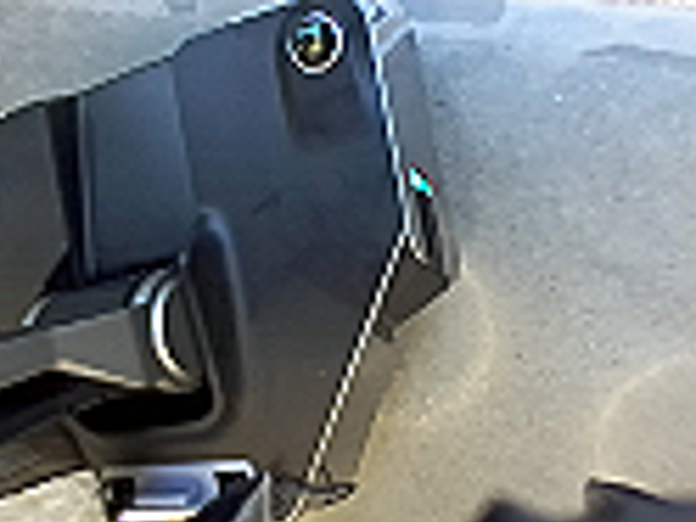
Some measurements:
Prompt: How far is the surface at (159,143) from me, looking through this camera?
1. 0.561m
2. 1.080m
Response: 1

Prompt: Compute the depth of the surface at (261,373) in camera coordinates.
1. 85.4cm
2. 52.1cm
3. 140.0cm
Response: 2

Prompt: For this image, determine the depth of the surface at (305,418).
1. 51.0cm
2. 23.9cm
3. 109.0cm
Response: 1

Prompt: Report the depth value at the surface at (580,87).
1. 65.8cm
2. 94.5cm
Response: 1

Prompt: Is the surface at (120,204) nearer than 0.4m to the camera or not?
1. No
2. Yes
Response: 1

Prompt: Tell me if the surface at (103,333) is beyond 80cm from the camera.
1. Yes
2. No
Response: 2

